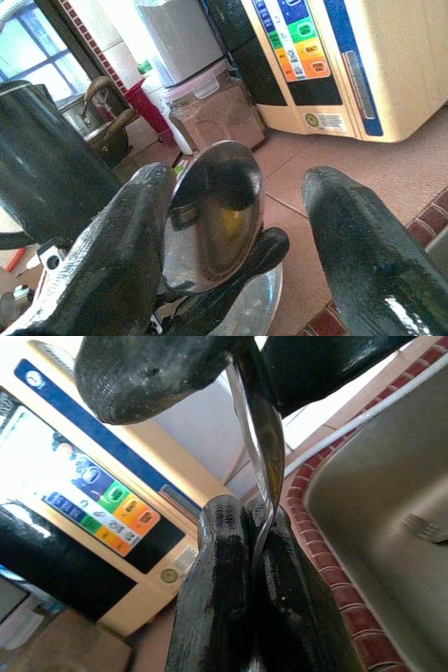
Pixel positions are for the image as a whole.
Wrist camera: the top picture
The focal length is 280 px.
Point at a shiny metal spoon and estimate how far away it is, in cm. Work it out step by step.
Pixel: (213, 213)
Opposite edges: (201, 291), (230, 141)
Size in the image = √((230 − 201)² + (291 − 141)²) = 153 px
True size ≈ 6.7 cm
Depth = focal length × true size ÷ size in the image = 280 × 6.7 ÷ 153 = 12.3 cm
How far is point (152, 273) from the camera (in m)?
0.070
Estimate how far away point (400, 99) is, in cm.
25.5
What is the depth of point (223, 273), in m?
0.124
